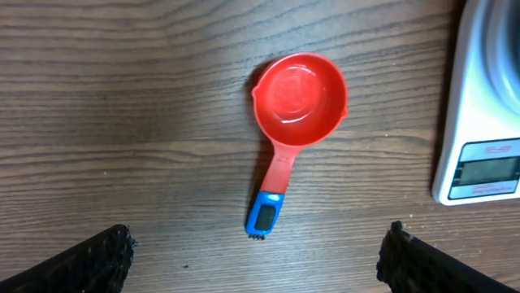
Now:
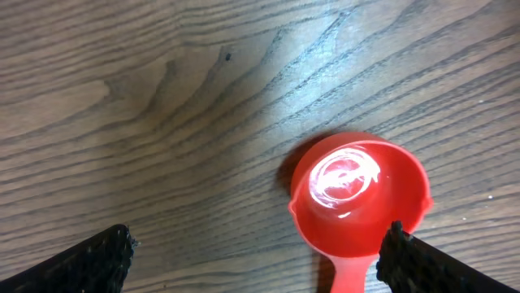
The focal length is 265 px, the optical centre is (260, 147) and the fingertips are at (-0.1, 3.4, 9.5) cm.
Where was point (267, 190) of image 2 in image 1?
[236, 90]
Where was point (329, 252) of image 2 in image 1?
[273, 137]
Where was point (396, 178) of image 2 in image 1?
[328, 90]
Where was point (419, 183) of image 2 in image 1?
[342, 94]
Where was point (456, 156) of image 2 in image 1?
[371, 99]
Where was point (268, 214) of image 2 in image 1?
[232, 111]
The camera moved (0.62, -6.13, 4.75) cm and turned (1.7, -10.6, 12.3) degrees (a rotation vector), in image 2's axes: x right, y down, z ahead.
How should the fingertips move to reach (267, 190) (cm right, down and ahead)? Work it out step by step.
In image 1: (236, 90)
Lens distortion: small
With the camera's turn undone = (236, 90) rotated by (-1.7, 10.6, -12.3) degrees = (274, 99)
Parallax in y = 99 - 190 = -91 px
Pixels from centre = 99 - 147 = -48 px
Depth = (focal length * move down - pixels from centre * move ahead) / parallax = (265 * (-6.13) - (-48) * 4.75) / (-91) = (-1624.45 - (-228)) / (-91) = -1396.45 / (-91) = 15.3 cm
Right of the camera = (x - centre x) * depth / focal length = (267 - 260) * 15.3 / 265 = 0.4 cm
Down from the camera = (y - centre y) * depth / focal length = (190 - 147) * 15.3 / 265 = 2.5 cm
Offset = (right, down, depth) - fingertips = (0.4, 2.5, 15.3) - (-0.1, 3.4, 9.5) = (0.5, -0.9, 5.8) cm
Would closing now pinch that exact spot? no
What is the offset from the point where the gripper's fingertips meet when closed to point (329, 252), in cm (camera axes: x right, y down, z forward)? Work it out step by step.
In image 1: (273, 137)
Lens distortion: small
With the camera's turn undone = (273, 137) rotated by (-1.7, 10.6, -12.3) degrees = (321, 137)
Parallax in y = 137 - 252 = -115 px
Pixels from centre = 137 - 147 = -10 px
Depth = (focal length * move down - pixels from centre * move ahead) / parallax = (265 * (-6.13) - (-10) * 4.75) / (-115) = (-1624.45 - (-47.5)) / (-115) = -1576.95 / (-115) = 13.7 cm
Right of the camera = (x - centre x) * depth / focal length = (329 - 260) * 13.7 / 265 = 3.6 cm
Down from the camera = (y - centre y) * depth / focal length = (252 - 147) * 13.7 / 265 = 5.4 cm
Offset = (right, down, depth) - fingertips = (3.6, 5.4, 13.7) - (-0.1, 3.4, 9.5) = (3.7, 2.0, 4.2) cm
Would closing now pinch that exact spot? no
